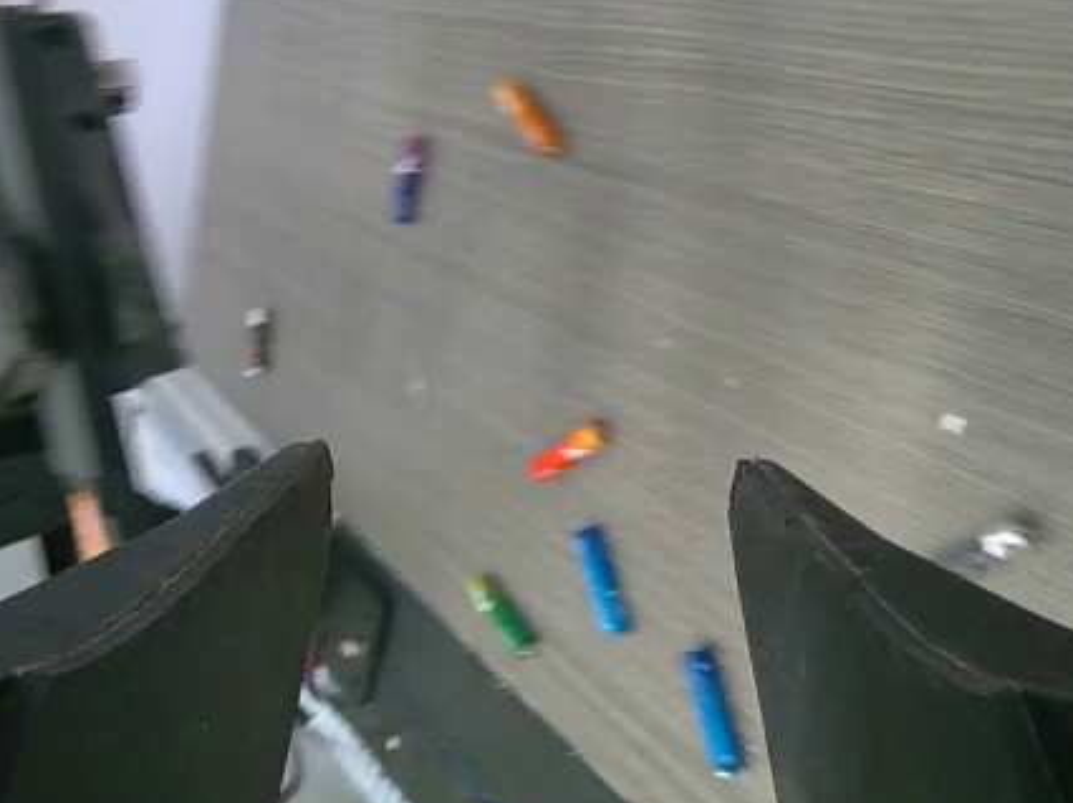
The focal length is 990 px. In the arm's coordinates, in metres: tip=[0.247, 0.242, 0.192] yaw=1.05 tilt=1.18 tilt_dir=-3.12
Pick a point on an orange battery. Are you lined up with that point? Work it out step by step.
Orange battery: pixel (511, 97)
Going straight down, the gripper lands at: (1056, 436)
Offset right in the picture ≈ -0.214 m
Offset up in the picture ≈ 0.133 m
Picture right, in the arm's axes = (cos(yaw), sin(yaw)) = (cos(1.05), sin(1.05)) = (0.498, 0.867)
Picture up, in the arm's axes = (-sin(yaw), cos(yaw)) = (-0.867, 0.498)
Move = offset right * picture right + offset up * picture up = -0.214 * (0.498, 0.867) + 0.133 * (-0.867, 0.498) = (-0.222, -0.119) m
Goal = tip + move = (0.247, 0.242) + (-0.222, -0.119) = (0.025, 0.123) m
Length of the move = sqrt((-0.222)^2 + (-0.119)^2) = 0.252 m
Lined up (within 0.02 m)? 0.252 >= 0.02, so no
